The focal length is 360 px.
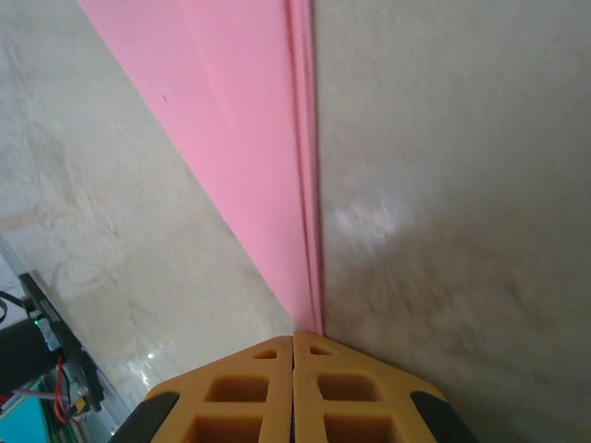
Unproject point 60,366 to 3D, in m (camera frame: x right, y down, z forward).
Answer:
(-0.244, 0.155, 0.378)

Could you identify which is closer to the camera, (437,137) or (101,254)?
(437,137)

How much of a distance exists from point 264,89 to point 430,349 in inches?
2.31

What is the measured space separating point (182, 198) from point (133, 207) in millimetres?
40

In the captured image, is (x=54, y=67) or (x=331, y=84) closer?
(x=331, y=84)

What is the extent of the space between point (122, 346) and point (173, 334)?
0.321 ft

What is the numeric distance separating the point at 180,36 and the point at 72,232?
0.591ft

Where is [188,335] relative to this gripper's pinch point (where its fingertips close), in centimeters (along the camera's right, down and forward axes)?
(-4.2, 1.2, 5.1)

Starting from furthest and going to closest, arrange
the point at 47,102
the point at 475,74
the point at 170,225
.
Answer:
1. the point at 47,102
2. the point at 170,225
3. the point at 475,74

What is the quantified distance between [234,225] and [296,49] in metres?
0.048

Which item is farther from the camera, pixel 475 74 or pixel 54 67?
pixel 54 67

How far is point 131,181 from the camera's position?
0.133m

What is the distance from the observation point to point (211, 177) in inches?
3.77

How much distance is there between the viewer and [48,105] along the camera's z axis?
0.169 meters

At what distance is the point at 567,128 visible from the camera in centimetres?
4.2

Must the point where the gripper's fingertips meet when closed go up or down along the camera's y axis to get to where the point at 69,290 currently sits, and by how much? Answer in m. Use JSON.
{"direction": "down", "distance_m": 0.024}

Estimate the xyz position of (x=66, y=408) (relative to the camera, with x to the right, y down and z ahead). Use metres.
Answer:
(-0.235, 0.197, 0.375)

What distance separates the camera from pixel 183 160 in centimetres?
10.2

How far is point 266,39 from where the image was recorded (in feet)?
0.222

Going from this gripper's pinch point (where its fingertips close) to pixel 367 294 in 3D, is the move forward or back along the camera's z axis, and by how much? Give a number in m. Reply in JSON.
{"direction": "back", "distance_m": 0.022}

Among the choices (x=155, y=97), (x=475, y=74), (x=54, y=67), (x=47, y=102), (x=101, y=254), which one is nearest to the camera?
(x=475, y=74)

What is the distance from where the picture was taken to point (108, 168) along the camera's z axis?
0.144 m

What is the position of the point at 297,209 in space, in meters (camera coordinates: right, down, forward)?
(0.001, -0.002, 0.077)

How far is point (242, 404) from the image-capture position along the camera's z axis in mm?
60

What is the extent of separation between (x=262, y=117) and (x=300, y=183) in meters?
0.016

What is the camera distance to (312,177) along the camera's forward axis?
0.071 metres

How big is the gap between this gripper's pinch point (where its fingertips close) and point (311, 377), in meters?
0.025
